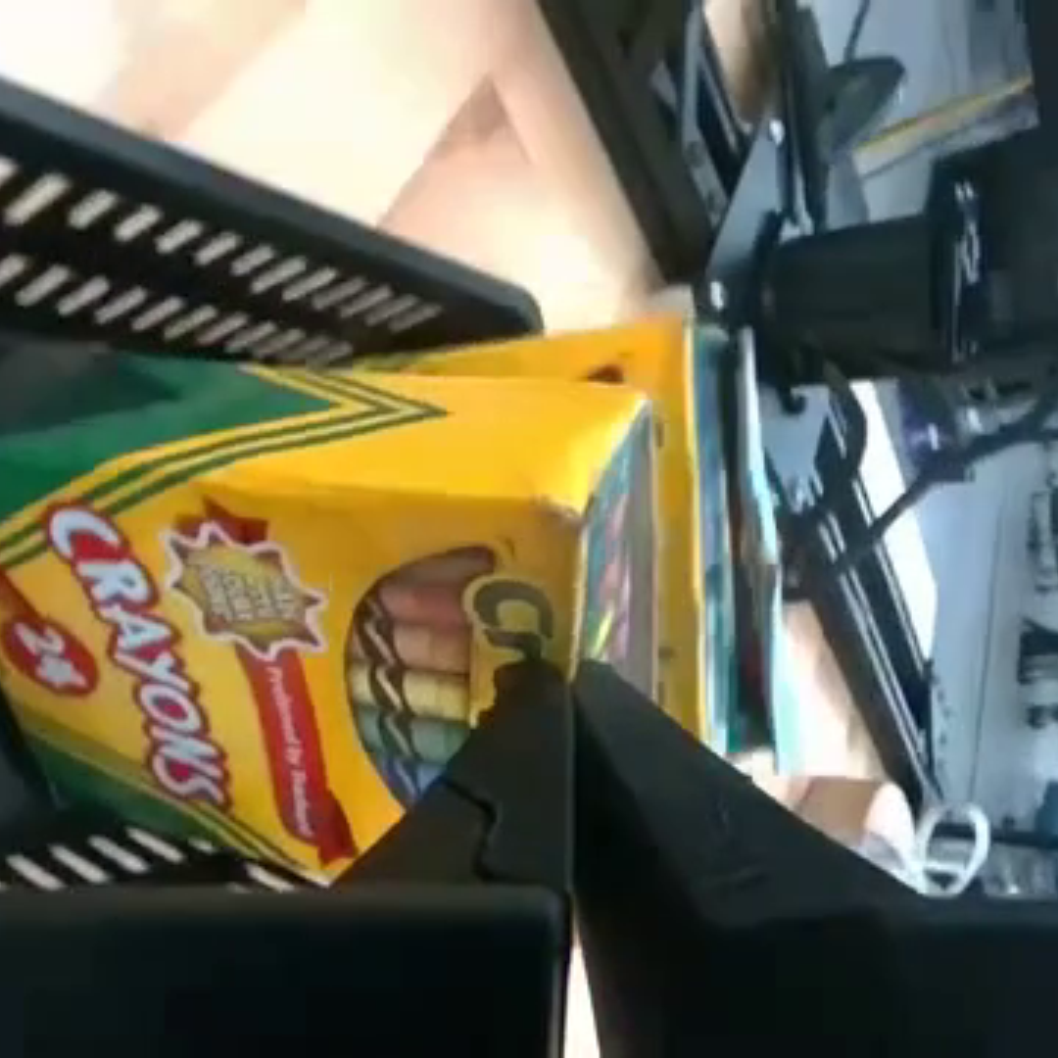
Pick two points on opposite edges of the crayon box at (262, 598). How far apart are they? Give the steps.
Real size ≈ 7.1 cm
Opposite edges: (248, 852), (275, 371)
Size in the image = √((275 - 248)² + (852 - 371)²) = 482 px
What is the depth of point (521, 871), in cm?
6.2
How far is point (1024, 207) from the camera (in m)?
0.318
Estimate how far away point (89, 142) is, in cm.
11.6
